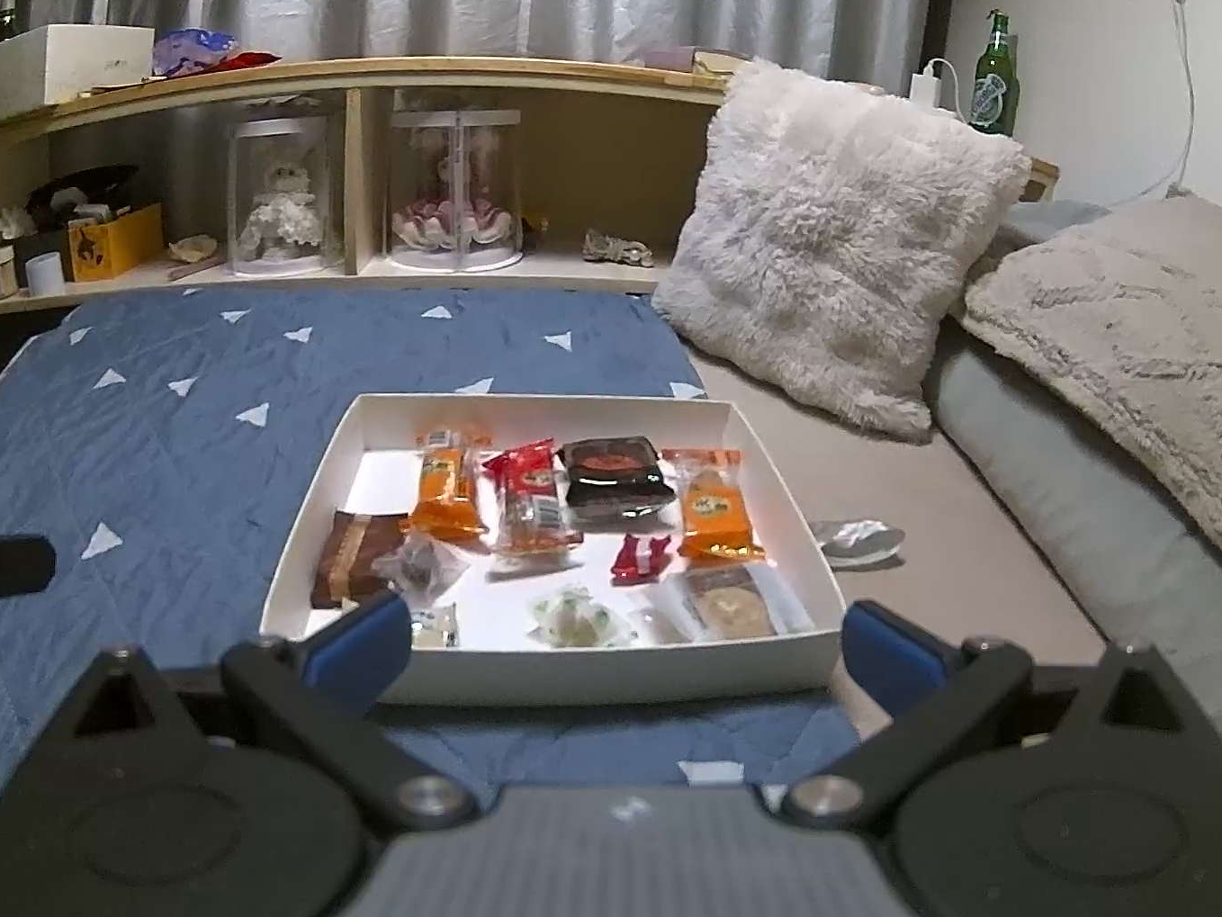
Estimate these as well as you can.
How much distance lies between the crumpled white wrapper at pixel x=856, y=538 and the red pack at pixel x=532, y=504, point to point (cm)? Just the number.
25.7

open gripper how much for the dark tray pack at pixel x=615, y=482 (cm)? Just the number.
6.7

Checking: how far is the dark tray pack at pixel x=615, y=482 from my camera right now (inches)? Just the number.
18.6

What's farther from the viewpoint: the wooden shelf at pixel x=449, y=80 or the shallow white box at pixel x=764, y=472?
wooden shelf

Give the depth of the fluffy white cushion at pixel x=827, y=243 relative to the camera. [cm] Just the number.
64.5

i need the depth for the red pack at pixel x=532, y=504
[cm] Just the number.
44.1

